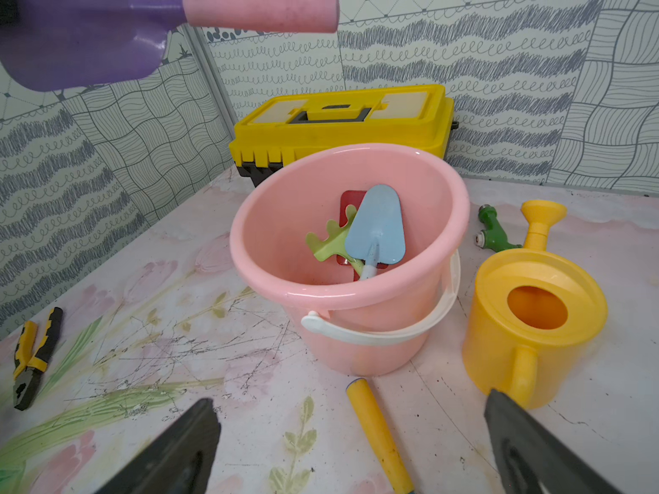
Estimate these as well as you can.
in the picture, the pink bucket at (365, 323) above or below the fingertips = above
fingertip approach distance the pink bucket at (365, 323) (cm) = 10.9
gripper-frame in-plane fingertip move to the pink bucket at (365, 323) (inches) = 0.4 to the right / 2.2 down
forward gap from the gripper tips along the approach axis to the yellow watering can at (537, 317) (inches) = 5.5
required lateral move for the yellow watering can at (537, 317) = right
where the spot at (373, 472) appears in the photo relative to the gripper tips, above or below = below
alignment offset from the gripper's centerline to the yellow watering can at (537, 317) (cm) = 16.6 to the right / 7.6 down
